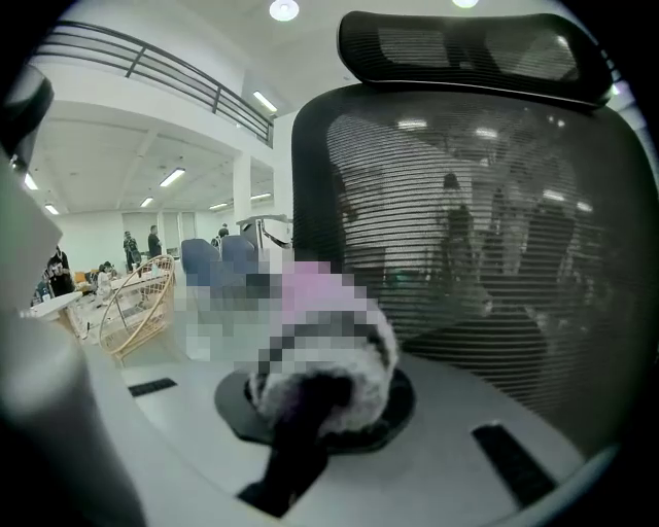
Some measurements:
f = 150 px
<question>Give the depth of point x=277, y=145 relative to the camera.</question>
<answer>around 284 cm</answer>
<question>What distance is point x=227, y=165 from the camera at?</question>
<answer>around 287 cm</answer>
<question>Distance from camera to point x=224, y=160 minus distance to point x=229, y=244: what is it?</question>
<answer>around 100 cm</answer>
<question>Judging from the image, how far is point x=229, y=244 from point x=231, y=132?</question>
<answer>around 196 cm</answer>
